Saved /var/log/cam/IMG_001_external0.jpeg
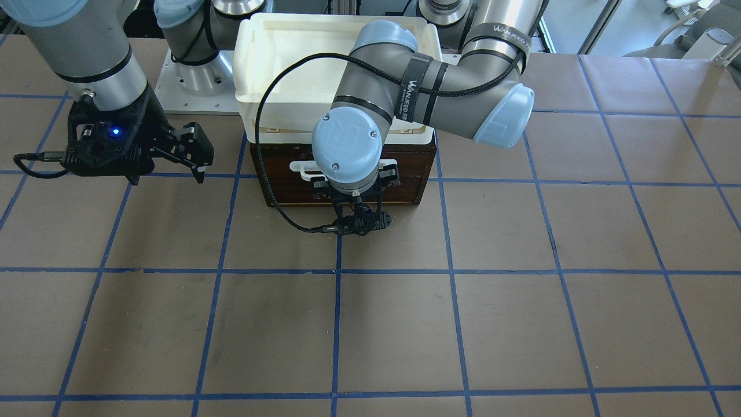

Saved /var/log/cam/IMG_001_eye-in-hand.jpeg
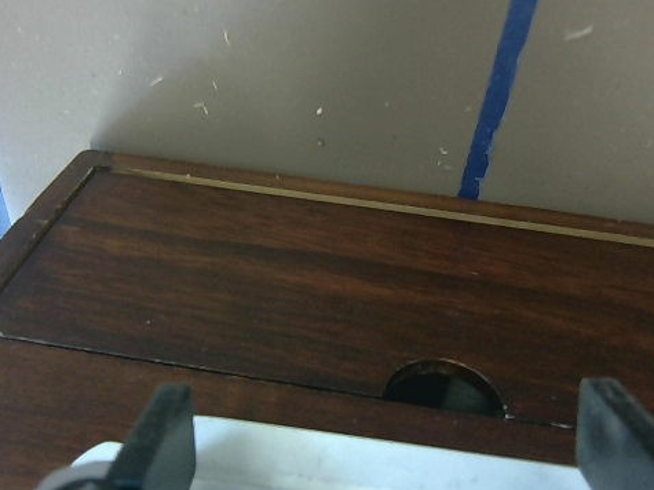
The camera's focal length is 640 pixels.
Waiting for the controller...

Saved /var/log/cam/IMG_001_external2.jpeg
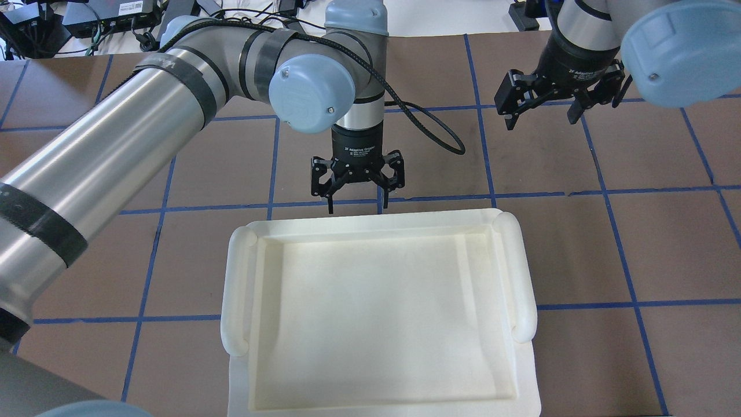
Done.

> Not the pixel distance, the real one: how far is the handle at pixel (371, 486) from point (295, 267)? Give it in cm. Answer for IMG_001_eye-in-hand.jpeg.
about 9.7 centimetres
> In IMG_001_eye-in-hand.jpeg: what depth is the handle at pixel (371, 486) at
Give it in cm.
about 18.0 centimetres
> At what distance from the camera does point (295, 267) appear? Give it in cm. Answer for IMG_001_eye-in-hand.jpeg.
about 25.3 centimetres
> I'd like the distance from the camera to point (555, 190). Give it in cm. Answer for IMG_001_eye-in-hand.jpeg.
about 28.3 centimetres
